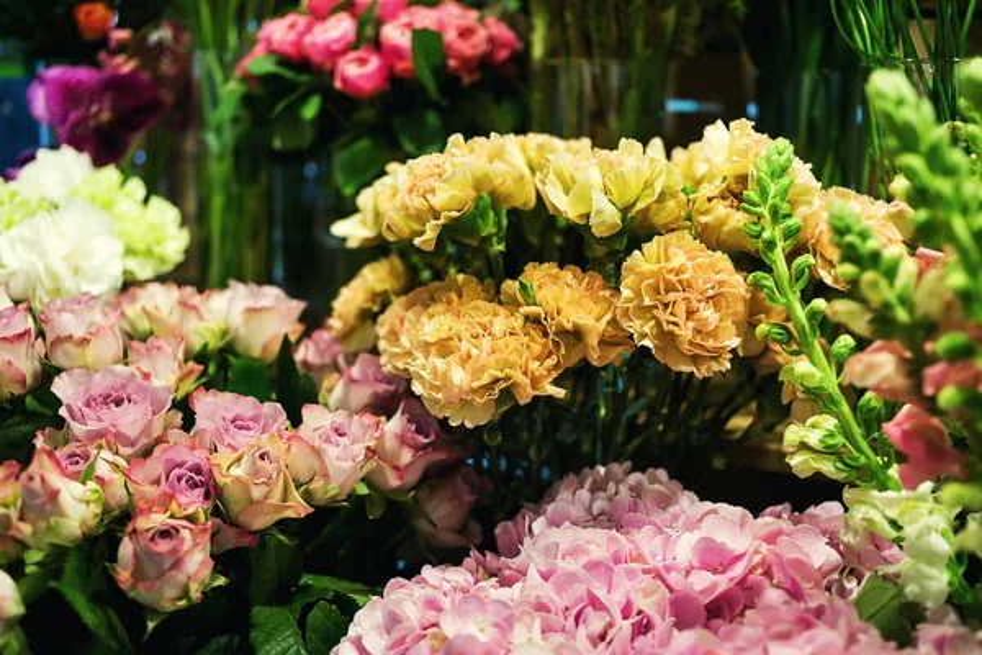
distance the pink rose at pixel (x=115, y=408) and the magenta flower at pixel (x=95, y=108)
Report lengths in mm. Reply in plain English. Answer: approx 356 mm
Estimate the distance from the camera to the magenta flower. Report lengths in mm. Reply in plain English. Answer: 1006 mm from the camera.
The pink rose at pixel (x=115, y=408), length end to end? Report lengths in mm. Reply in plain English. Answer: That's around 52 mm.
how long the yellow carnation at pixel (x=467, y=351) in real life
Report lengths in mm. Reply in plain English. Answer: Maybe 80 mm.
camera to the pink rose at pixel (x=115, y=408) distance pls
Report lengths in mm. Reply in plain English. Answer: It's 695 mm away.
